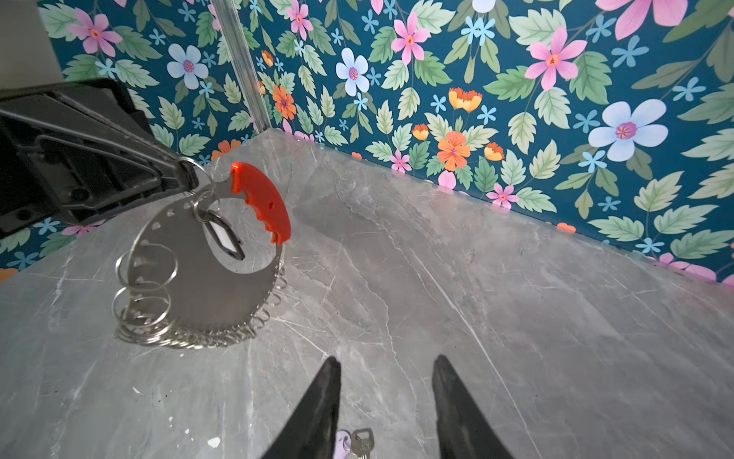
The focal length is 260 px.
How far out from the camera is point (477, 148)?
519 mm

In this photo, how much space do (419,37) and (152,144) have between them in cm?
45.7

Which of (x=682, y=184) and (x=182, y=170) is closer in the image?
(x=182, y=170)

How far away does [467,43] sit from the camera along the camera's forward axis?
43.0 centimetres

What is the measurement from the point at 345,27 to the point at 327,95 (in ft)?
0.489

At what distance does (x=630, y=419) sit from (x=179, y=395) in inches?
21.00

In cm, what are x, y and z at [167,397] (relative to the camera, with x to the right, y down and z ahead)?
(-26.4, 20.0, 31.2)

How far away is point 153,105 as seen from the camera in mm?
580

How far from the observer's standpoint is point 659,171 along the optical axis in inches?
15.53

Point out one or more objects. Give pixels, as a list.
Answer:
- keyring [199,286]
- black-framed tag key [222,238]

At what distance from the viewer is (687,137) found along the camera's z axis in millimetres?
358

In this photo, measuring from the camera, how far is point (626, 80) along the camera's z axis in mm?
358

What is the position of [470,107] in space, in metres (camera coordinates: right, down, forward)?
(0.160, -0.199, 0.482)

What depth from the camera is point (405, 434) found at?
0.941 ft

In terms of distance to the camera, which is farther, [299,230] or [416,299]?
[299,230]

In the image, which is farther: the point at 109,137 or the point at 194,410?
the point at 194,410

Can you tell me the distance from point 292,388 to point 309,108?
0.611 m

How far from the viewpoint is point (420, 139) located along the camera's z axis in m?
0.571
